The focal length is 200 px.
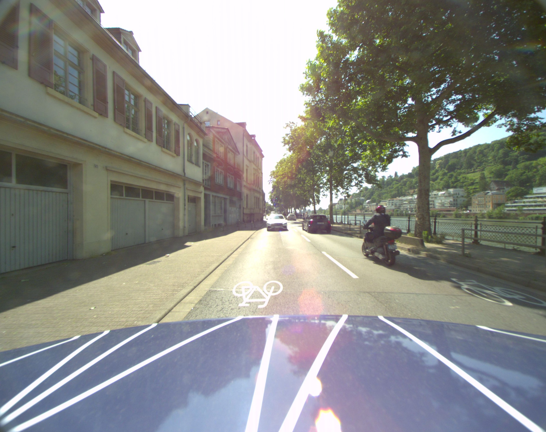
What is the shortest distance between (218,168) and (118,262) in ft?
52.5

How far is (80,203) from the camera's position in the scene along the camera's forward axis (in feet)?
22.0

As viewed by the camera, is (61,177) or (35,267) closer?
(35,267)

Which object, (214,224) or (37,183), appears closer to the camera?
(37,183)

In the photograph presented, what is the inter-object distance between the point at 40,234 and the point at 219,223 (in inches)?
631

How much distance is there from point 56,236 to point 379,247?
9924mm

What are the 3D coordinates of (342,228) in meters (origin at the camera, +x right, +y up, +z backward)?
(6.62, -1.22, -19.17)

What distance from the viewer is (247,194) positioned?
32.6 metres

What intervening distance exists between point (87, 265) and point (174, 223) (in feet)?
20.5

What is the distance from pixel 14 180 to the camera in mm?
5351

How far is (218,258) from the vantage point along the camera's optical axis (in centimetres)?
752

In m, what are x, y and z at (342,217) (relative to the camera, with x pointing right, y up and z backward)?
(10.07, -0.18, -29.04)

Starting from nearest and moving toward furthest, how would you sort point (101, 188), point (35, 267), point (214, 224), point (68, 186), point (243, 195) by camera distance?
point (35, 267) → point (68, 186) → point (101, 188) → point (214, 224) → point (243, 195)

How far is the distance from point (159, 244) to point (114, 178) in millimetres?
4026

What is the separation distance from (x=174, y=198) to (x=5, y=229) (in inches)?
303

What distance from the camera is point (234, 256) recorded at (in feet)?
26.6

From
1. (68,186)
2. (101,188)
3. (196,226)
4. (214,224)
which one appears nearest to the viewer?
(68,186)

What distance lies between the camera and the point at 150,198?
10607mm

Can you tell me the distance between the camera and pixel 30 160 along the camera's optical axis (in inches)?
223

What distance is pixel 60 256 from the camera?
6.46m

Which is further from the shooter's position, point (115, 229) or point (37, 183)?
point (115, 229)

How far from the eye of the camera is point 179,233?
1283 cm

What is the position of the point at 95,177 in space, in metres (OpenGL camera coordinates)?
(-6.19, 1.35, -7.21)
